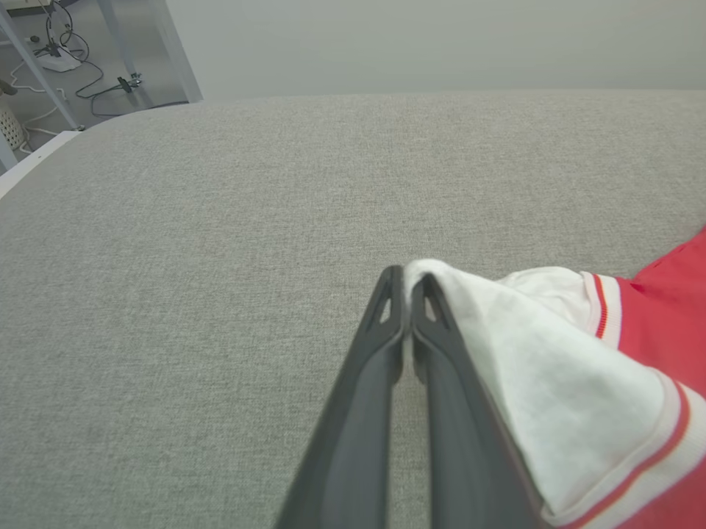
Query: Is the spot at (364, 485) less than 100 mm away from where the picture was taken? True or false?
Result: True
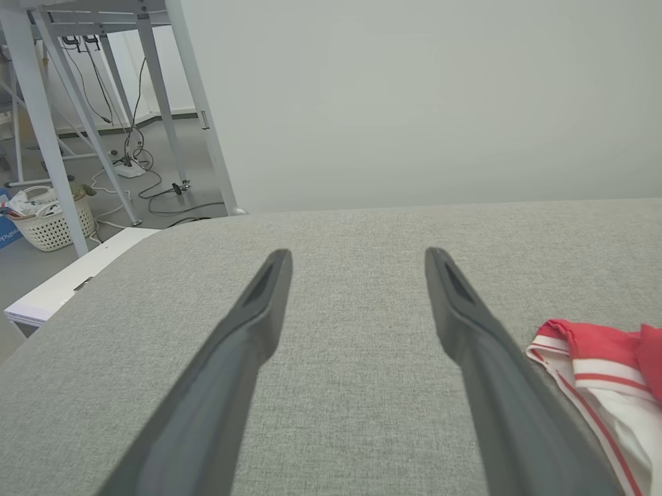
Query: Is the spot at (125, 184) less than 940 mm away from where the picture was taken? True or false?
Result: False
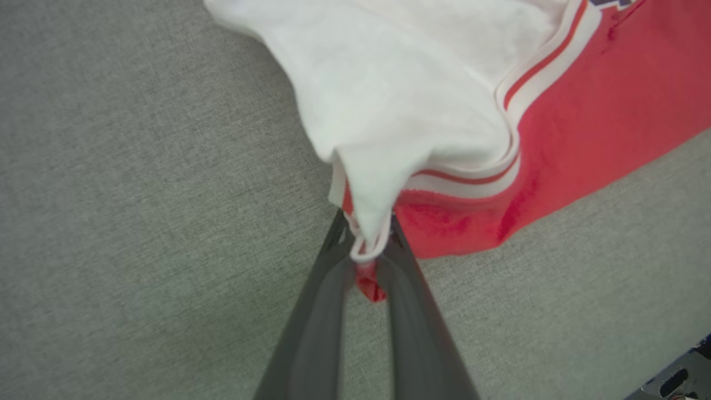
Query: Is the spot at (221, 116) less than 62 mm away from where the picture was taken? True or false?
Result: False
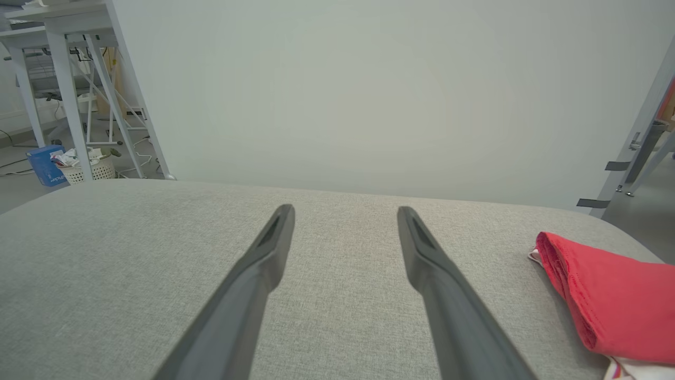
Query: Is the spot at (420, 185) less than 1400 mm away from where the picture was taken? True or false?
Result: True
